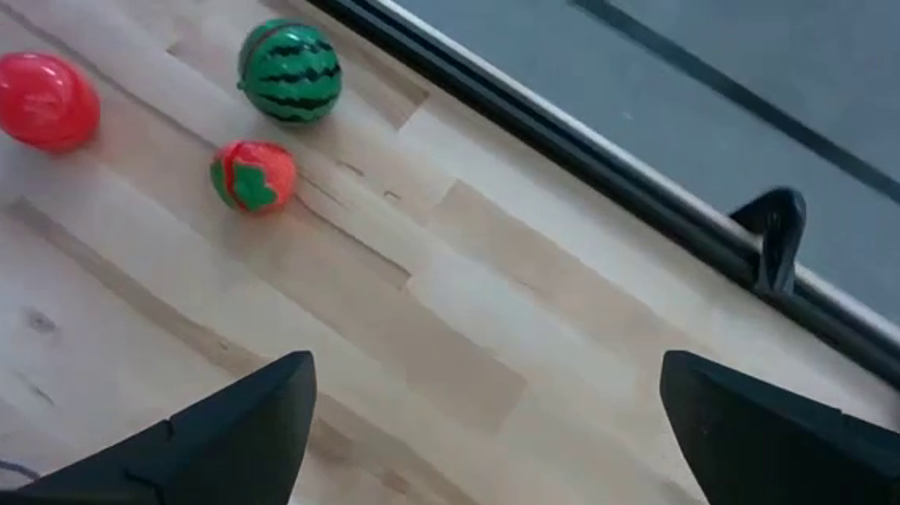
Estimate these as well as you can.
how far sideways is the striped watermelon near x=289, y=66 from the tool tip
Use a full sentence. With respect to the gripper tips, the lateral displacement of the striped watermelon near x=289, y=66 is 109 millimeters to the left.
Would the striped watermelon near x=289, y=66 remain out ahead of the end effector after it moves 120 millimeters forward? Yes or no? Yes
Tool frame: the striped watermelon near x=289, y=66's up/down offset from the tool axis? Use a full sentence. In the eye-in-hand camera, the up/down gap between the gripper's aim and the striped watermelon near x=289, y=66 is 70 millimeters up.
